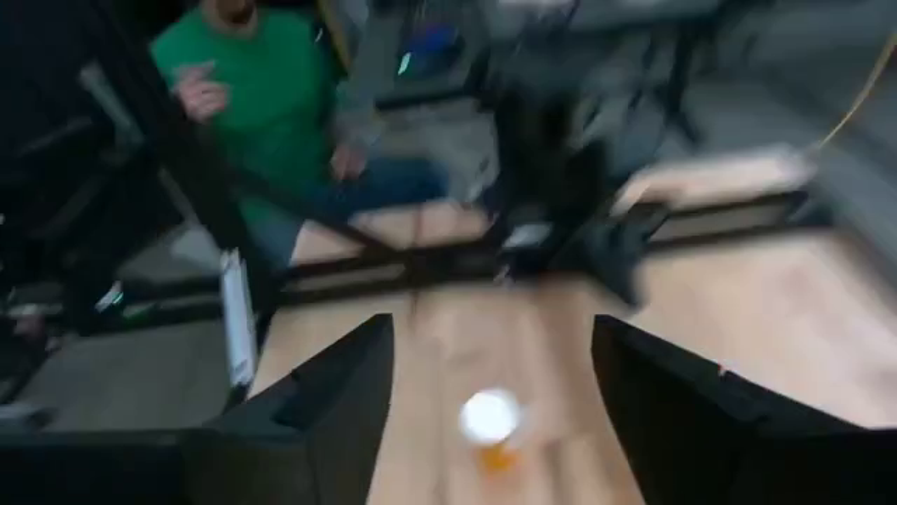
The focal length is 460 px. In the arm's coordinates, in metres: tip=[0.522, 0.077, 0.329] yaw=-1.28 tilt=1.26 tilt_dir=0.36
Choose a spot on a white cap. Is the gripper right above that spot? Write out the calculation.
White cap: at (491, 411)
Going straight down, the gripper lands: below the picture
Gap right in the picture ≈ -0.034 m
Gap up in the picture ≈ 0.144 m
Picture right, in the arm's axes = (cos(yaw), sin(yaw)) = (cos(-1.28), sin(-1.28)) = (0.287, -0.958)
Picture up, in the arm's axes = (-sin(yaw), cos(yaw)) = (0.958, 0.287)
Move = gap right × picture right + gap up × picture up = -0.034 × (0.287, -0.958) + 0.144 × (0.958, 0.287) = (0.128, 0.074) m
Target = tip + move = (0.522, 0.077) + (0.128, 0.074) = (0.650, 0.151) m
Length of the move = √(0.128² + 0.074²) = 0.148 m
Lined up (within 0.02 m)? 0.148 ≥ 0.02, so no
